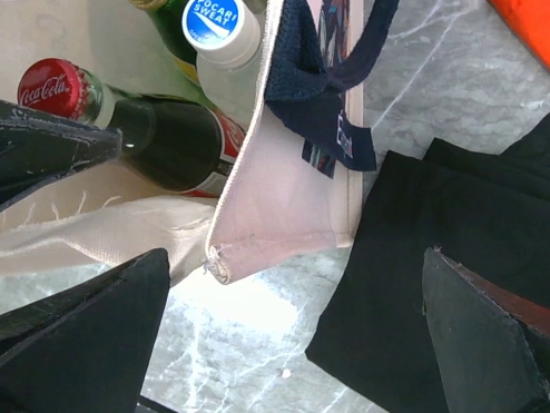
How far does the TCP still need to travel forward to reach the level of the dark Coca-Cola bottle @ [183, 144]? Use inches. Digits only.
3.5
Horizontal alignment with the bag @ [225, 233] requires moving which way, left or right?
left
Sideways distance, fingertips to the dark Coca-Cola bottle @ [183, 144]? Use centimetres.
6.1 left
